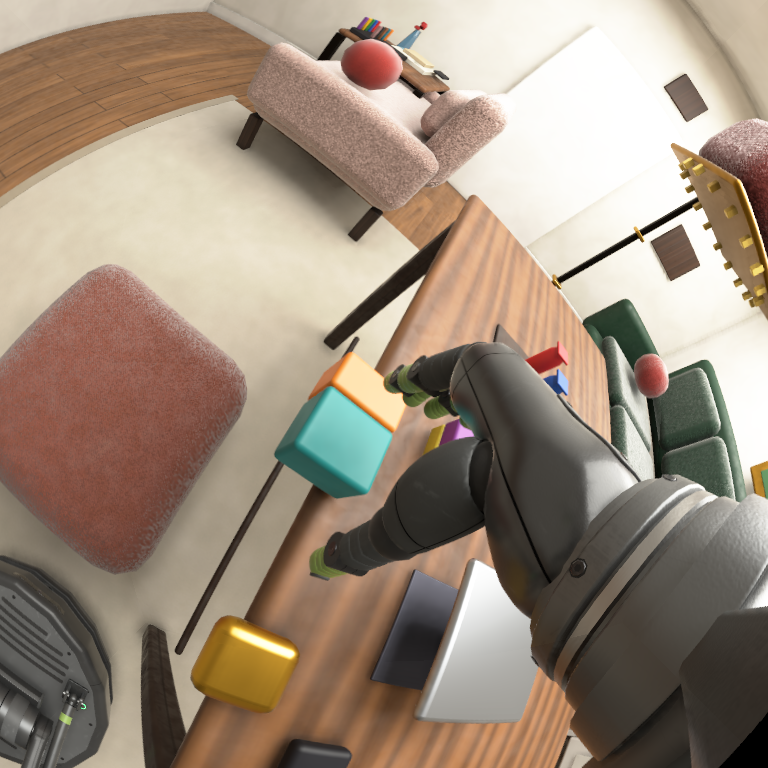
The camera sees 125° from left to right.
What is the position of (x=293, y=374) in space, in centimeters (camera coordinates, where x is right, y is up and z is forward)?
(-30.7, 3.2, 117.1)

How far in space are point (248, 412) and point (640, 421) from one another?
2214 mm

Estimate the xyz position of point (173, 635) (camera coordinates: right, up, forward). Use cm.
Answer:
(-56.1, -67.0, 65.4)

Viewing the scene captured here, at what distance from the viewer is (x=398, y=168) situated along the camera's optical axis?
3.839 ft

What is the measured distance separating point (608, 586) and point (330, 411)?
229 mm

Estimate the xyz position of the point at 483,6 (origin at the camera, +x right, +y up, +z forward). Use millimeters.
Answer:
(709, 2690, 1400)

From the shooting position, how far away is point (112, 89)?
99.8 centimetres

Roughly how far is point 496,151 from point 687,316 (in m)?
2.39

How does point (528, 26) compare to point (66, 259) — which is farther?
point (528, 26)

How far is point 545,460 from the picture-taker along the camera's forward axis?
0.250 ft

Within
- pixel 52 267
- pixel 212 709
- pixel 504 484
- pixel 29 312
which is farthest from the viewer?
pixel 52 267

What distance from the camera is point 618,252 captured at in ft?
8.06

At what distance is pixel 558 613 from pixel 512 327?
0.60 metres

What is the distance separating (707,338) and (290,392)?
3.87 m

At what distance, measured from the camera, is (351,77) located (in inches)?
39.91

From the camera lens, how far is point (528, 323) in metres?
0.65

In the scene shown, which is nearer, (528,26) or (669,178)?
(528,26)

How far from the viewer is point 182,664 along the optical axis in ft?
2.06

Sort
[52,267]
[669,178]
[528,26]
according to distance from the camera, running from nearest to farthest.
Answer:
[52,267] → [528,26] → [669,178]

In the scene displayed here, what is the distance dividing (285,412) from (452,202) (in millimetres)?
2229

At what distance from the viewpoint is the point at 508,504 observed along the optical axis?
76mm

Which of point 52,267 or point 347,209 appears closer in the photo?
point 52,267

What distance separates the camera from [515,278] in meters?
0.70
